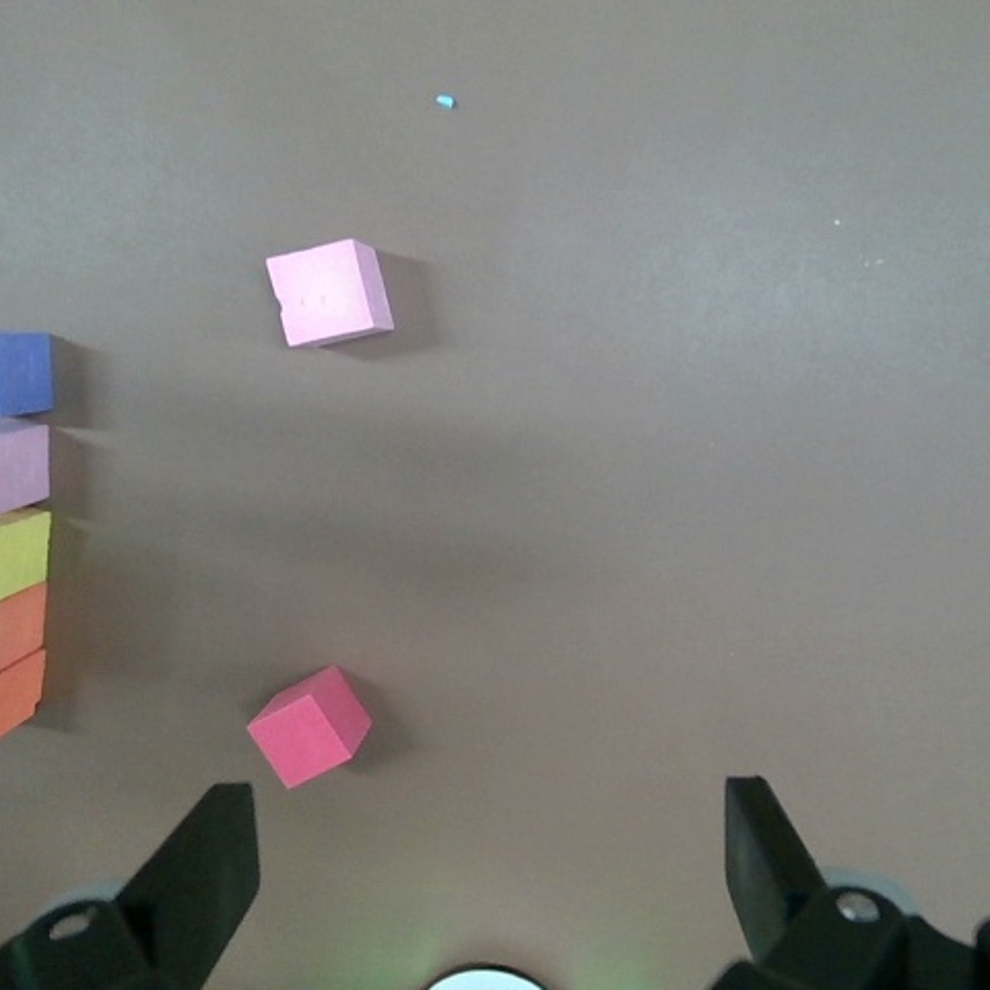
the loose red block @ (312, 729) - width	8.1 cm
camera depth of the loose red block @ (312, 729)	59.9 cm
